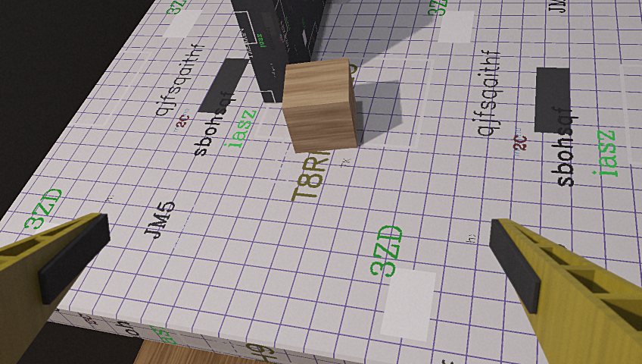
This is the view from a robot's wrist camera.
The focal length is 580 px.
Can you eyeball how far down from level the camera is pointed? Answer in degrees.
49°.
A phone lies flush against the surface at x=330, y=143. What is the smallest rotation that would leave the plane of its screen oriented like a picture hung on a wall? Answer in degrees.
0°.
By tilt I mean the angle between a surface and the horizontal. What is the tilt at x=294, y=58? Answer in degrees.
90°.
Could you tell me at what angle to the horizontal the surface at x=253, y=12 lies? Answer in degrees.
90°.
